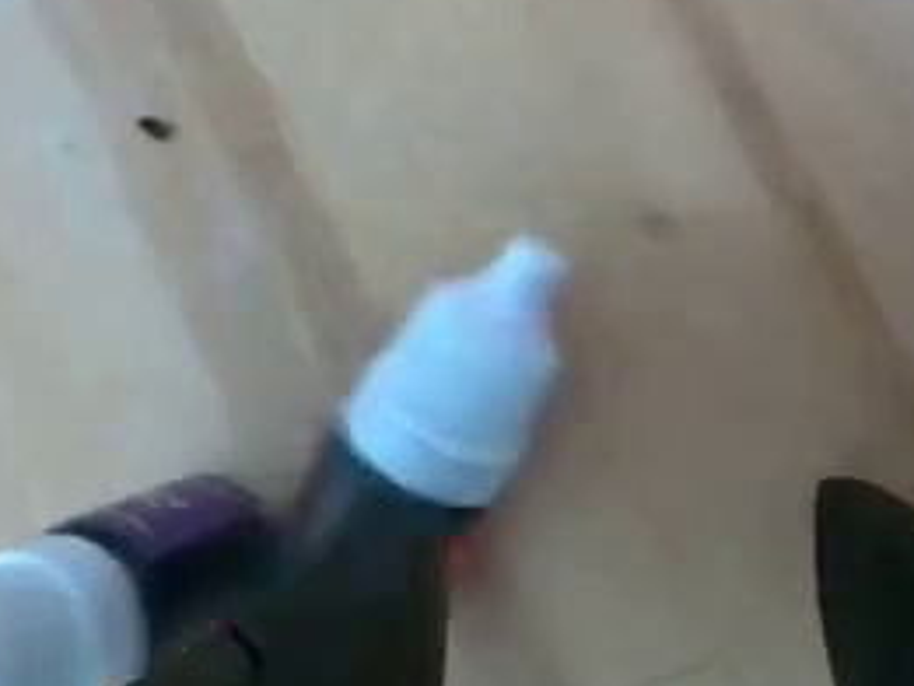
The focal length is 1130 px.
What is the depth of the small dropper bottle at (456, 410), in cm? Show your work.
Actual span ≈ 1.7 cm
Endpoints: (370, 365), (528, 449)
Span in the image = √((528 − 370)² + (449 − 365)²) = 179 px
Distance from the camera = focal length × actual span / span in the image = 1130 × 1.7 / 179 = 10.7 cm
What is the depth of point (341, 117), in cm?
12.2
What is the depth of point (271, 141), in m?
0.127
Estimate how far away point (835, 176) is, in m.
0.102
